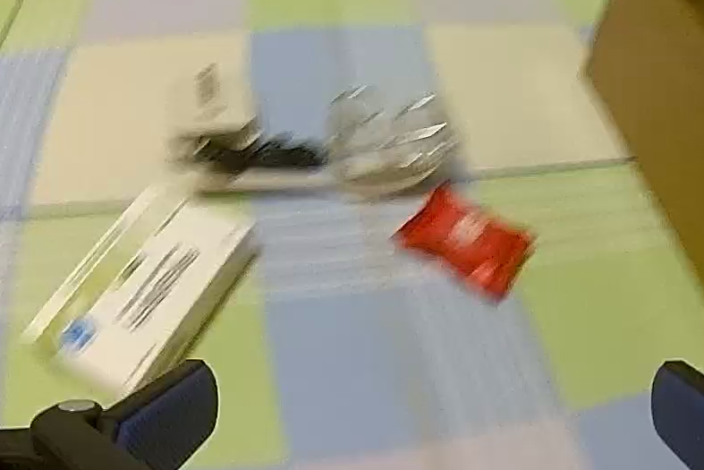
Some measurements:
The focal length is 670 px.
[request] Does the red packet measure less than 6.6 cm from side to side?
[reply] yes
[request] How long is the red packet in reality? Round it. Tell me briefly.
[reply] close to 7 cm
